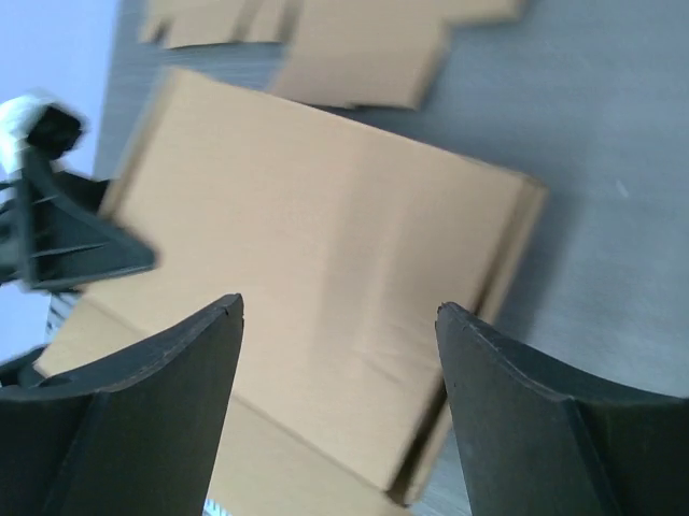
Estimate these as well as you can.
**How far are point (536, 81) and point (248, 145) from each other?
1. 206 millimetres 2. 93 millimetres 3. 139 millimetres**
1. 206 millimetres

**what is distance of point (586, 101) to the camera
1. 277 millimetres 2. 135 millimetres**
1. 277 millimetres

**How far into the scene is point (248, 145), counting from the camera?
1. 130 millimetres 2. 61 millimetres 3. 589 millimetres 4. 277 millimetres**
4. 277 millimetres

